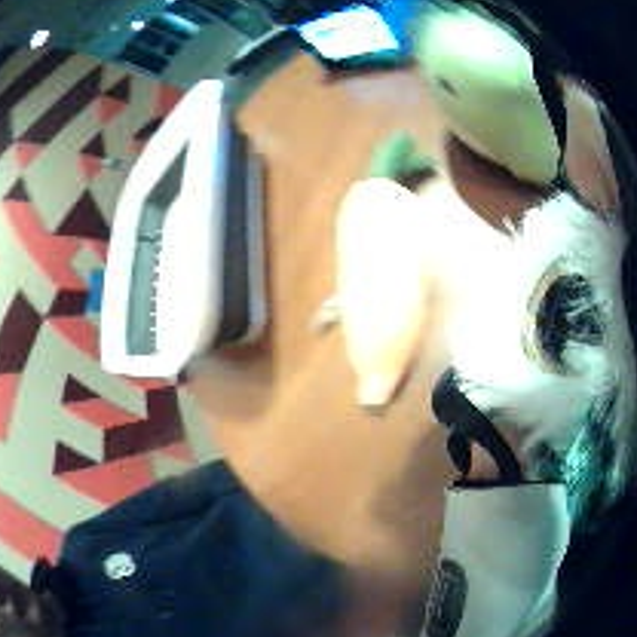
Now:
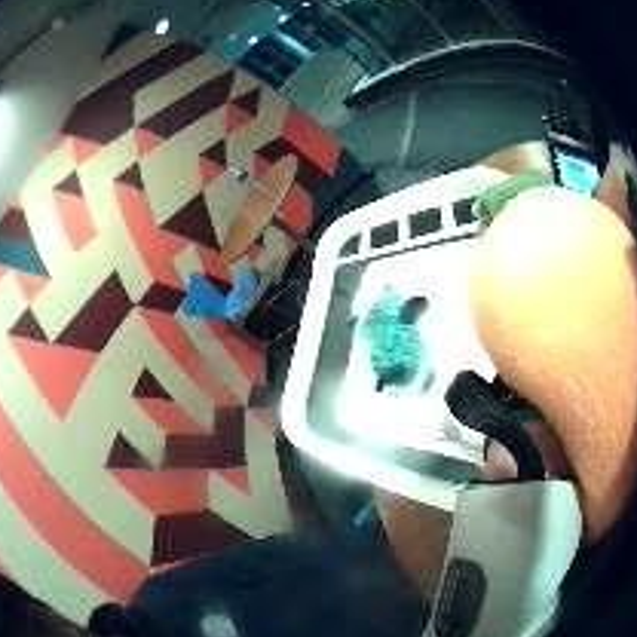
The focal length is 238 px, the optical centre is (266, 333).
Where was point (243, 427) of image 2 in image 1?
[177, 405]
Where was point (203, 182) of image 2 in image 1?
[87, 178]
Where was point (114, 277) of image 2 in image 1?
[20, 295]
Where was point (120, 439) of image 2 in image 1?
[62, 446]
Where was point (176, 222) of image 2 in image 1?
[67, 224]
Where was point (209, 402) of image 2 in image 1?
[139, 390]
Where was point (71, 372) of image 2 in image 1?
[3, 397]
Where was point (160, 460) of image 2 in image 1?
[103, 455]
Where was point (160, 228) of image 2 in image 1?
[54, 234]
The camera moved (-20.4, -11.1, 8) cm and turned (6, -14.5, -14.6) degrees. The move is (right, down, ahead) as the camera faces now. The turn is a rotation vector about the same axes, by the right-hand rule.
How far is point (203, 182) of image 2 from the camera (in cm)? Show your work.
In image 1: (87, 178)
Lens distortion: too large to triangulate
Depth by eye ≈ 204.9 cm
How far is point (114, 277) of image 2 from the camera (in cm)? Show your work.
In image 1: (20, 295)
Lens distortion: too large to triangulate
Depth by eye ≈ 173.9 cm
